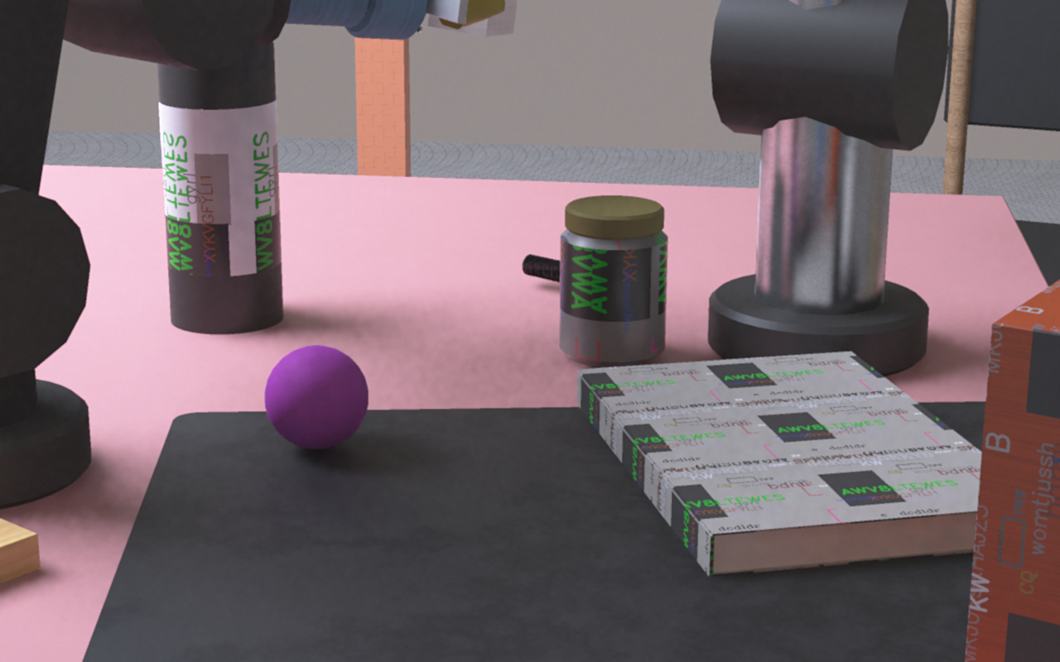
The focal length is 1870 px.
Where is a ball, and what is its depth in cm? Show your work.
Pixel: (316, 397)
Endpoints: (264, 397), (368, 397)
Apparent size = 368 − 264 = 104 px
Physical size ≈ 5.5 cm
Depth = focal length × physical size / apparent size = 1870 × 5.5 / 104 = 98.9 cm
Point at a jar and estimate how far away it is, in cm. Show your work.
Pixel: (613, 280)
Endpoints: (559, 281), (665, 282)
Apparent size = √((665 − 559)² + (282 − 281)²) = 106 px
Physical size ≈ 6.6 cm
Depth = focal length × physical size / apparent size = 1870 × 6.6 / 106 = 116.4 cm
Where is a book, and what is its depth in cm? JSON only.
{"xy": [787, 460], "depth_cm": 95.5}
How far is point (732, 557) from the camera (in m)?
0.872
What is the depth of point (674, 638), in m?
0.809
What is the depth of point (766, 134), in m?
1.164
